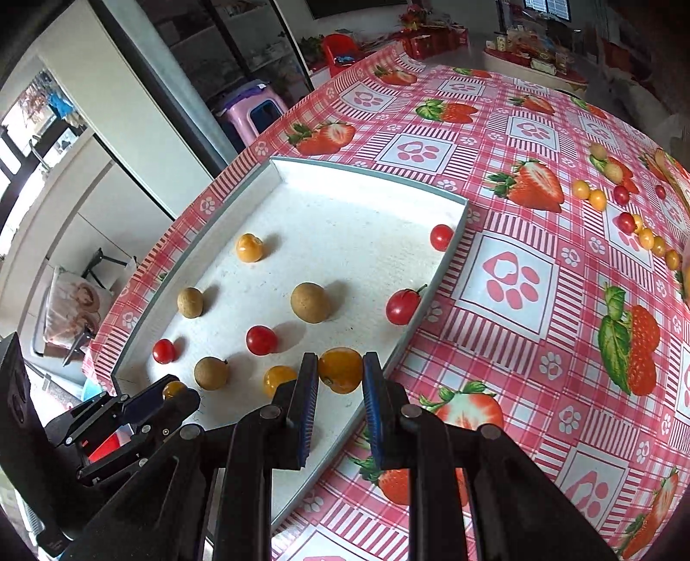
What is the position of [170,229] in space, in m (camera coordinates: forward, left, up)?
(0.225, 0.170, 0.066)

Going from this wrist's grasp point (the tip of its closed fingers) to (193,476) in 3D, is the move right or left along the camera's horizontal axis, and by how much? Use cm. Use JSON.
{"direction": "left", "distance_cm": 4.0}

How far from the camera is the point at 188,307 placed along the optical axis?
0.206 meters

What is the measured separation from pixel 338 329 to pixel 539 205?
0.690 ft

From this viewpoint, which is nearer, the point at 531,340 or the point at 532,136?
the point at 531,340

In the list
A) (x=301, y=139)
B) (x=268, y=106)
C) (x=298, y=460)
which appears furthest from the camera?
(x=268, y=106)

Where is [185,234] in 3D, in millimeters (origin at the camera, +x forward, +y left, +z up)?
(243, 163, 64)

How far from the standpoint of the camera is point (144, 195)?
0.948 metres

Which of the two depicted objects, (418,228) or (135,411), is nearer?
(135,411)

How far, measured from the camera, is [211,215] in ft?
0.851

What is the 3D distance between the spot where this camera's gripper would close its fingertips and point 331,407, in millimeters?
45

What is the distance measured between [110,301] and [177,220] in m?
1.045

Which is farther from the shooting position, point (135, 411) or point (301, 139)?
point (301, 139)

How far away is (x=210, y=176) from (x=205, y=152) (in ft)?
0.428

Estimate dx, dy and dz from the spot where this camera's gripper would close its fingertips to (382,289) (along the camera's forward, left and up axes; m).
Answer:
(0.056, -0.030, 0.040)

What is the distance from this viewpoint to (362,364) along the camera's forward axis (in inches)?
4.66

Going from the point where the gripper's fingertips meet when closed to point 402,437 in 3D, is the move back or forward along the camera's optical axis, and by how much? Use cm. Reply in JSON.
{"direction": "back", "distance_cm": 5.7}

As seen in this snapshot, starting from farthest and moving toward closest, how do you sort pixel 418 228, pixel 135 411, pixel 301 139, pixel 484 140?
pixel 301 139 > pixel 484 140 > pixel 418 228 > pixel 135 411

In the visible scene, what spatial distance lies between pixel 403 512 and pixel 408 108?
17.57 inches

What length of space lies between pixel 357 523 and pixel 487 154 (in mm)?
345

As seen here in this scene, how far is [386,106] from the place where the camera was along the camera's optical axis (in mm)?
325

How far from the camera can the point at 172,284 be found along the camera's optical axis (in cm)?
22.1

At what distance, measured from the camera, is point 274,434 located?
0.072 meters

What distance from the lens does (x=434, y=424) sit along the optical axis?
71 millimetres

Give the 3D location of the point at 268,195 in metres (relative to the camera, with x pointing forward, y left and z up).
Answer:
(0.274, 0.078, 0.111)

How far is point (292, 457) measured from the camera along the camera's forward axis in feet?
0.212

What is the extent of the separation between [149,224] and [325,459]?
138.5 cm
